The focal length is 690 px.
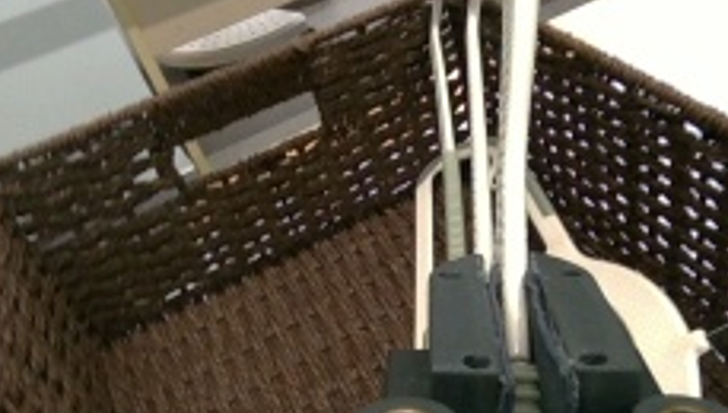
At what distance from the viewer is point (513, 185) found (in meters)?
0.104

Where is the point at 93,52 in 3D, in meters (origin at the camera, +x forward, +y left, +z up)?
(1.350, 0.490, 0.278)

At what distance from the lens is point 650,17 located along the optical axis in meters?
0.541

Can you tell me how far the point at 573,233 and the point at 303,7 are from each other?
1955mm

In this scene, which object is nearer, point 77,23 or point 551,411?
point 551,411

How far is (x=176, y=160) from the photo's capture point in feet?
1.357

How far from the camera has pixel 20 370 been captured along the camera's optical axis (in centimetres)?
26.6

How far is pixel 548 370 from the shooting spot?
0.084m

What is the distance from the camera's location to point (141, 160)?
35.9 centimetres

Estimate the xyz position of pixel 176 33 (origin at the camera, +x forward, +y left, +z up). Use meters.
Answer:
(1.442, 0.365, 0.337)

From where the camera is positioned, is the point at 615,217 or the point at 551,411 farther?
the point at 615,217

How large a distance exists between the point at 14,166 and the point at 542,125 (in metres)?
0.251

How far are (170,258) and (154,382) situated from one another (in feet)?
0.224

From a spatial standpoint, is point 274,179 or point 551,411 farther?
point 274,179

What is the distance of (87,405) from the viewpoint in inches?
12.51

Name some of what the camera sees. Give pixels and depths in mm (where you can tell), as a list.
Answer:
- dark wicker basket [236,287]: 406 mm
- cream hanger [519,84]

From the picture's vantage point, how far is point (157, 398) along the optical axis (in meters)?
0.358

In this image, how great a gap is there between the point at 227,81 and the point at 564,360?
11.79 inches
